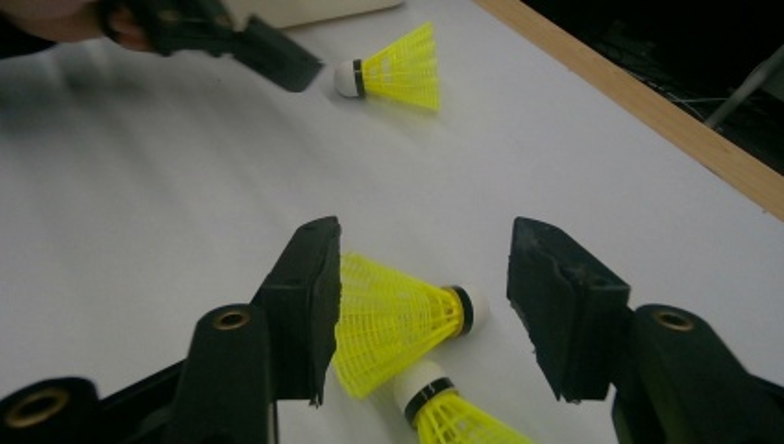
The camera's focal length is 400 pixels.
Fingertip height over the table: 11 centimetres
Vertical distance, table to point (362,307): 2 centimetres
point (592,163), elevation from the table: 0 centimetres
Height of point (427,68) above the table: 3 centimetres
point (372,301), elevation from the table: 2 centimetres
